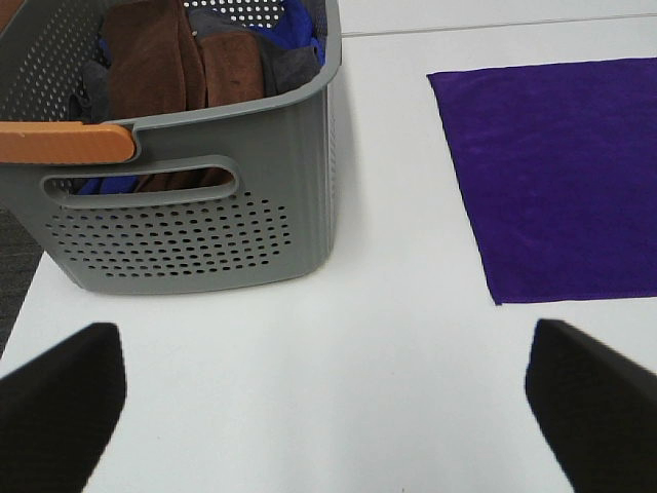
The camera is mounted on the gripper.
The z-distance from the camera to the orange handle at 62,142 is 28.3 centimeters.
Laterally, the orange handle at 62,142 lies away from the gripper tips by 14.4 centimeters to the left.
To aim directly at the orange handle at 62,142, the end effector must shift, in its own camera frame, up.
